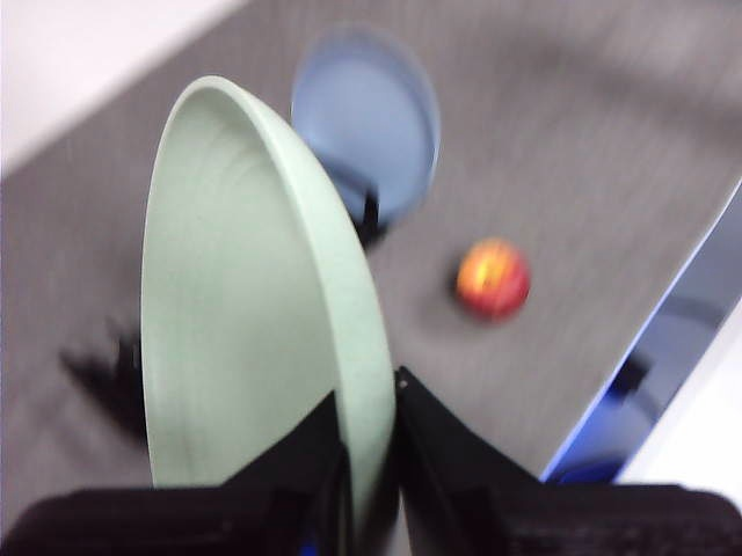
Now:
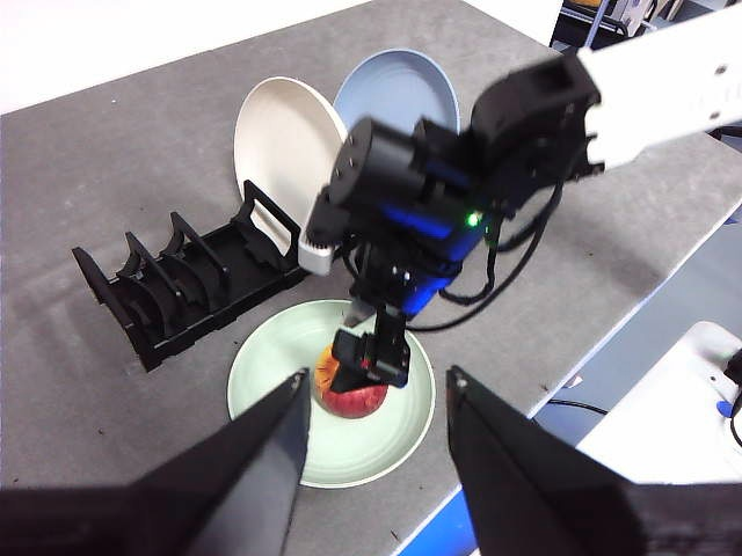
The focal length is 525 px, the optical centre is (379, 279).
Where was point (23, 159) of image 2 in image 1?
[1, 242]
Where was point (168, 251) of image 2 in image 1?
hidden
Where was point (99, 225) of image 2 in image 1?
[90, 300]
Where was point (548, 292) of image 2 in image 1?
[582, 263]
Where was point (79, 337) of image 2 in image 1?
[100, 434]
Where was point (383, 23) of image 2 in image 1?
out of view
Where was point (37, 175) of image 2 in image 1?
[19, 257]
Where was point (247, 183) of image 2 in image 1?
hidden
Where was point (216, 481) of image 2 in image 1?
on the gripper
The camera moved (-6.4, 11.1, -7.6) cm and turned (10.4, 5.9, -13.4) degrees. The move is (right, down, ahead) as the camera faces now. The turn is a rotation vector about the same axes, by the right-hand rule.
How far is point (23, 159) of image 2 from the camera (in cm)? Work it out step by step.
Same point in image 1: (1, 242)
Lens distortion: small
Corrected for the turn = (1, 242) rotated by (-10.4, -5.9, 13.4) degrees = (-73, 238)
Disparity in x = -73 - 23 = -96 px
Pixels from centre = -73 - 379 = -452 px
Depth = (focal length · move right - pixels from centre · move ahead) / disparity = (525 · (-6.4) - (-452) · (-7.6)) / (-96) = (-3360 - 3435.2) / (-96) = -6795.2 / (-96) = 70.8 cm
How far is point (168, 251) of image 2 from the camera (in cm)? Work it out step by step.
Same point in image 1: hidden, so can't triangulate
Depth by eye ≈ 59.5 cm
